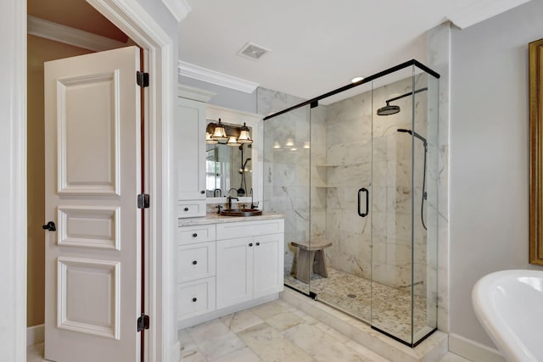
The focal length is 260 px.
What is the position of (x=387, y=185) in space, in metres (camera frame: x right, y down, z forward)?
(1.27, 0.05, 2.81)

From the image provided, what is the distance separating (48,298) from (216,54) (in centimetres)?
239

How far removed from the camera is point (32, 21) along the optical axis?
1934 millimetres

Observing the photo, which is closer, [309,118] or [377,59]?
[377,59]

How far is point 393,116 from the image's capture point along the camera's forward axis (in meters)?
2.59

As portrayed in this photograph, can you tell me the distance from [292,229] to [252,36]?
7.13 ft

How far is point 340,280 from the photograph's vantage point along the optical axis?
10.3ft

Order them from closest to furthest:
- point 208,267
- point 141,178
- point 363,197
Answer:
1. point 141,178
2. point 208,267
3. point 363,197

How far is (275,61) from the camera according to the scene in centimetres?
266

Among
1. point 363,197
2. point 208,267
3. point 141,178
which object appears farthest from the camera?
point 363,197

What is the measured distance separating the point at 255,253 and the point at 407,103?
2028 millimetres

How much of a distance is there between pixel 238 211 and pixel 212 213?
30 cm

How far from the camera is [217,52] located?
2488mm

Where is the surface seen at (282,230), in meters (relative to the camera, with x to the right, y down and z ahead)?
(0.12, 0.55, 2.85)

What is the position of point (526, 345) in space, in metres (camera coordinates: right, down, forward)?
(1.11, 0.72, 1.12)

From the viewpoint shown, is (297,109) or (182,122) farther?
(297,109)

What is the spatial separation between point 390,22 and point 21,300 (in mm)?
2663

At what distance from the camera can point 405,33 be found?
2.17 m

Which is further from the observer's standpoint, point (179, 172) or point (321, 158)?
point (321, 158)

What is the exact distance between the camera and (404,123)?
2.45 meters

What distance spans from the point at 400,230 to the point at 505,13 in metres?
1.87

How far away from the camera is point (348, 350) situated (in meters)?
1.97

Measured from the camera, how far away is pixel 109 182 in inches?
64.9
